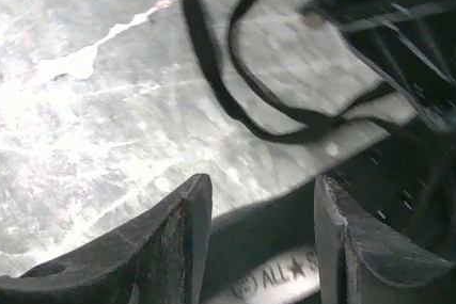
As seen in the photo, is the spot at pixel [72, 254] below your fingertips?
yes
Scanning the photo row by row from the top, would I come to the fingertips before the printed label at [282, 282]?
yes
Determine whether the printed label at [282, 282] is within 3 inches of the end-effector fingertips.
no
